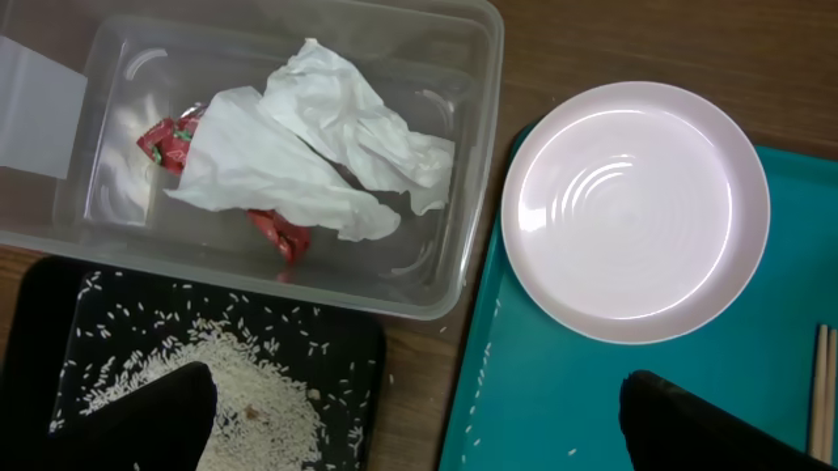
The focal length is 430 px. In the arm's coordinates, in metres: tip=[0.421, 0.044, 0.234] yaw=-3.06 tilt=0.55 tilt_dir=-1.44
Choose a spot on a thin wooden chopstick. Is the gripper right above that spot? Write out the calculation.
Thin wooden chopstick: pixel (819, 393)
Going straight down, the gripper lands at: (425, 321)
Offset right in the image ≈ 0.289 m
Offset up in the image ≈ -0.059 m
Image right, in the arm's axes = (cos(yaw), sin(yaw)) = (cos(-3.06), sin(-3.06)) = (-0.997, -0.082)
Image up, in the arm's axes = (-sin(yaw), cos(yaw)) = (0.082, -0.997)
Move = offset right · image right + offset up · image up = 0.289 · (-0.997, -0.082) + (-0.059) · (0.082, -0.997) = (-0.293, 0.035) m
New position = tip + move = (0.421, 0.044) + (-0.293, 0.035) = (0.128, 0.079) m
Distance to move = √((-0.293)² + 0.035²) = 0.295 m
Lined up (within 0.02 m)? 0.295 ≥ 0.02, so no
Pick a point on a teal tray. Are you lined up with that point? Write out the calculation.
Teal tray: pixel (540, 416)
Going straight down, the gripper lands at: (425, 321)
Offset right in the image ≈ 0.087 m
Offset up in the image ≈ -0.081 m
Image right, in the arm's axes = (cos(yaw), sin(yaw)) = (cos(-3.06), sin(-3.06)) = (-0.997, -0.082)
Image up, in the arm's axes = (-sin(yaw), cos(yaw)) = (0.082, -0.997)
Move = offset right · image right + offset up · image up = 0.087 · (-0.997, -0.082) + (-0.081) · (0.082, -0.997) = (-0.093, 0.074) m
New position = tip + move = (0.421, 0.044) + (-0.093, 0.074) = (0.328, 0.118) m
Distance to move = √((-0.093)² + 0.074²) = 0.119 m
Lined up (within 0.02 m)? 0.119 ≥ 0.02, so no
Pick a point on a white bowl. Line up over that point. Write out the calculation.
White bowl: pixel (635, 211)
Going straight down, the gripper lands at: (425, 321)
Offset right in the image ≈ 0.158 m
Offset up in the image ≈ 0.075 m
Image right, in the arm's axes = (cos(yaw), sin(yaw)) = (cos(-3.06), sin(-3.06)) = (-0.997, -0.082)
Image up, in the arm's axes = (-sin(yaw), cos(yaw)) = (0.082, -0.997)
Move = offset right · image right + offset up · image up = 0.158 · (-0.997, -0.082) + 0.075 · (0.082, -0.997) = (-0.151, -0.088) m
New position = tip + move = (0.421, 0.044) + (-0.151, -0.088) = (0.270, -0.044) m
Distance to move = √((-0.151)² + (-0.088)²) = 0.175 m
Lined up before the move (within 0.02 m)? 0.175 ≥ 0.02, so no
